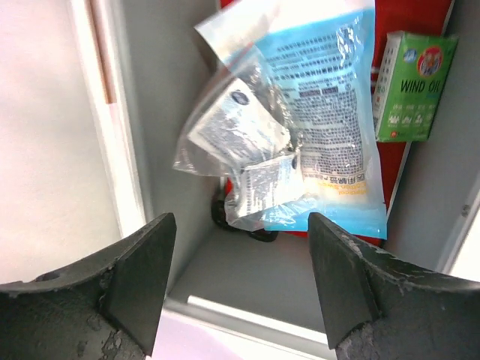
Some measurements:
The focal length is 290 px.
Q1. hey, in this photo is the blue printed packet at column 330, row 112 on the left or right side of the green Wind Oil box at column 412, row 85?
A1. left

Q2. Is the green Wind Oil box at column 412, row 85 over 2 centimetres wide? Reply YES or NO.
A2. YES.

